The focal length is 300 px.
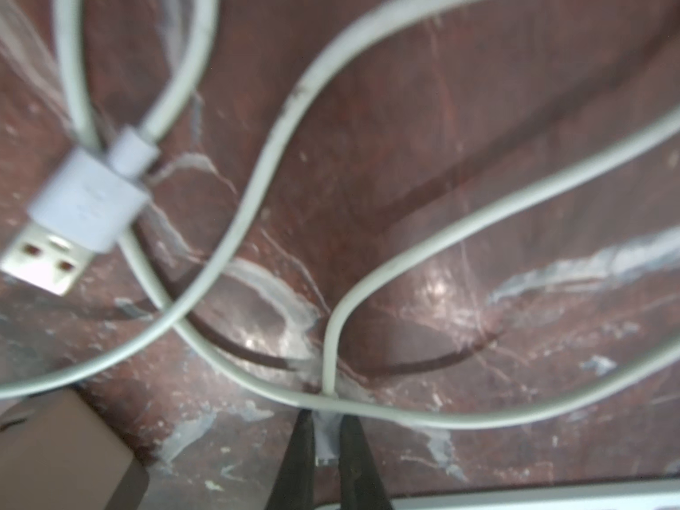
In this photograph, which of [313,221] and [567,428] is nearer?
[313,221]

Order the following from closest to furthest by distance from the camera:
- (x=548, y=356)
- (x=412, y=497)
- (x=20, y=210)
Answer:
(x=20, y=210) < (x=548, y=356) < (x=412, y=497)

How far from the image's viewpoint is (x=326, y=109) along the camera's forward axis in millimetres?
60

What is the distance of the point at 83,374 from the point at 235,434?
49 mm

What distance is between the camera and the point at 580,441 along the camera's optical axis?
103 mm

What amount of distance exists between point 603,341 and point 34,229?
0.483 feet

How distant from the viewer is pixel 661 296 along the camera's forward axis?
0.080 meters

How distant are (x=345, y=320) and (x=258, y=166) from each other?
1.70 inches

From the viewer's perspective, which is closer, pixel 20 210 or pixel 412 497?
pixel 20 210

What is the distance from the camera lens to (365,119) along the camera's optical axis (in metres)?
0.061

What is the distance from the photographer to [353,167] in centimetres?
6.5

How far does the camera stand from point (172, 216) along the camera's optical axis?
68 millimetres

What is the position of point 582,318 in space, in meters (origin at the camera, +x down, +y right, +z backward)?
(0.016, 0.064, -0.083)

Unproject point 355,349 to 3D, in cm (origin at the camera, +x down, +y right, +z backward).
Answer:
(2.5, 0.4, -8.5)

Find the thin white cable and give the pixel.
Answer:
(332,342)

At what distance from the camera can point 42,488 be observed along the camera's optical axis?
7.4cm

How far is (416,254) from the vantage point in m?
0.073

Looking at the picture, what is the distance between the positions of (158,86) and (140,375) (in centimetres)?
7.7
